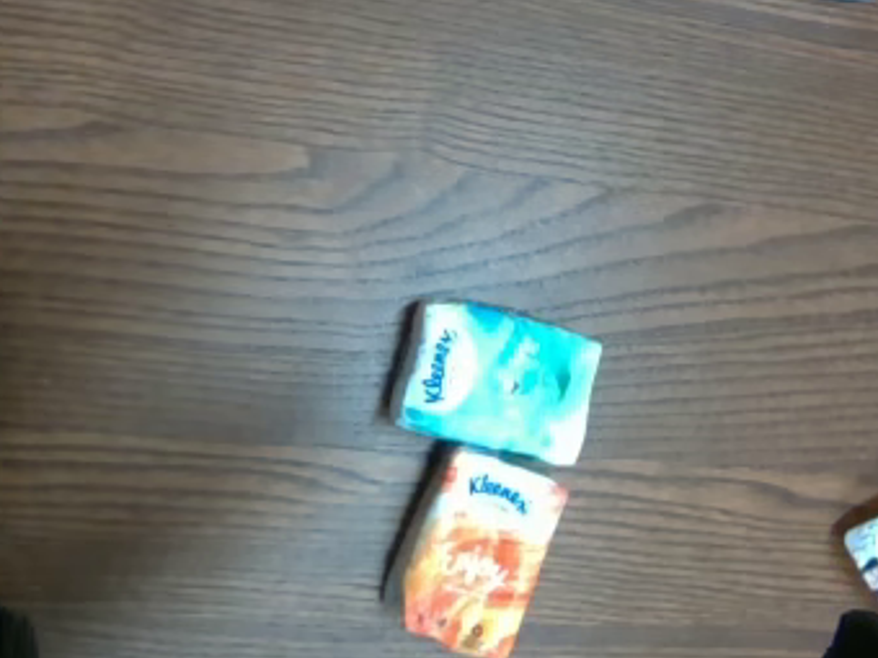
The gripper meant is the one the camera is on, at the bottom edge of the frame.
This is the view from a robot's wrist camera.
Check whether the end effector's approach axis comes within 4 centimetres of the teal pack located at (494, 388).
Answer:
no
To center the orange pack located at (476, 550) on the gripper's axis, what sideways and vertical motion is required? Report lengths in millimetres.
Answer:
right: 22 millimetres; down: 143 millimetres
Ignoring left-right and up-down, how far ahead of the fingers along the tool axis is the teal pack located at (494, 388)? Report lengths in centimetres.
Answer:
21.7 centimetres
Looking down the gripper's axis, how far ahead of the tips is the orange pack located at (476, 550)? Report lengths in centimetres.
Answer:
19.0 centimetres
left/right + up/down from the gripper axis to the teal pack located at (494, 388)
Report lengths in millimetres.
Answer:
right: 29 millimetres; down: 85 millimetres
